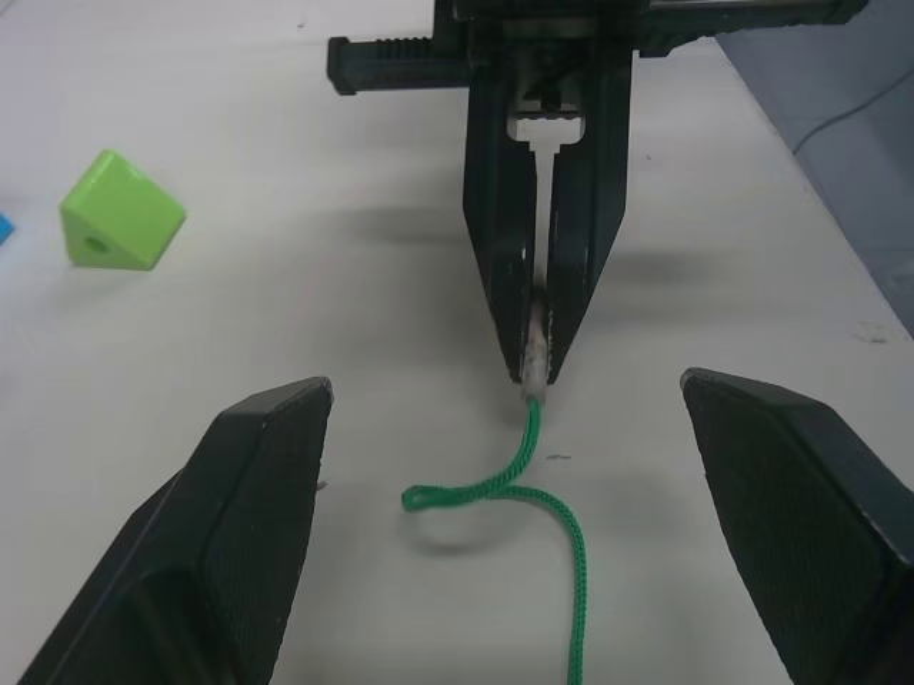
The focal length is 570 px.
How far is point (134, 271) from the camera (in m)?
0.199
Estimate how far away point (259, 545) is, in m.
0.069
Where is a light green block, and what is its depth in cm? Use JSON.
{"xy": [120, 214], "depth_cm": 18.8}
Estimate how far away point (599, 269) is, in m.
0.120
